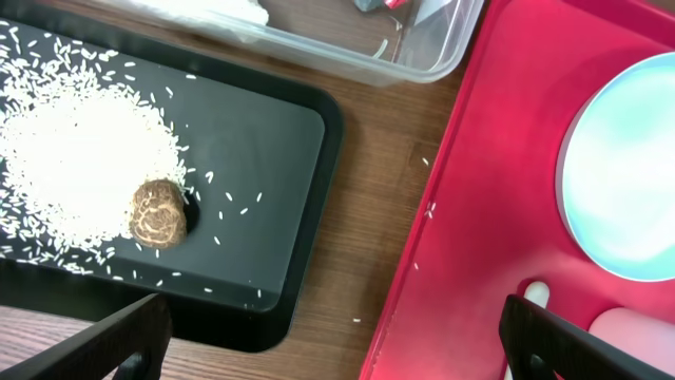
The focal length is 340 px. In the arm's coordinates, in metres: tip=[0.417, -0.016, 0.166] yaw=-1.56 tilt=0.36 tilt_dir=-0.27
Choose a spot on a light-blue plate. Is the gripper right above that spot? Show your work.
Light-blue plate: pixel (617, 153)
Spot straight below the gripper: (314, 210)
Gap right in the picture: about 0.256 m
Gap up in the picture: about 0.046 m
Picture right, in the arm's axes = (cos(yaw), sin(yaw)) = (cos(-1.56), sin(-1.56)) = (0.011, -1.000)
Picture up, in the arm's axes = (-sin(yaw), cos(yaw)) = (1.000, 0.011)
Move = gap right * picture right + gap up * picture up = 0.256 * (0.011, -1.000) + 0.046 * (1.000, 0.011) = (0.049, -0.255) m
Goal = tip + move = (0.417, -0.016) + (0.049, -0.255) = (0.466, -0.271) m
Distance to move = sqrt(0.049^2 + (-0.255)^2) = 0.260 m
Lined up (within 0.02 m)? 0.260 >= 0.02, so no
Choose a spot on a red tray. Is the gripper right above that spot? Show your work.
Red tray: pixel (493, 243)
Spot straight below the gripper: (314, 210)
Gap right in the picture: about 0.152 m
Gap up in the picture: about -0.031 m
Picture right, in the arm's axes = (cos(yaw), sin(yaw)) = (cos(-1.56), sin(-1.56)) = (0.011, -1.000)
Picture up, in the arm's axes = (-sin(yaw), cos(yaw)) = (1.000, 0.011)
Move = gap right * picture right + gap up * picture up = 0.152 * (0.011, -1.000) + (-0.031) * (1.000, 0.011) = (-0.029, -0.152) m
Goal = tip + move = (0.417, -0.016) + (-0.029, -0.152) = (0.388, -0.168) m
Distance to move = sqrt((-0.029)^2 + (-0.152)^2) = 0.155 m
Lined up (within 0.02 m)? 0.155 >= 0.02, so no
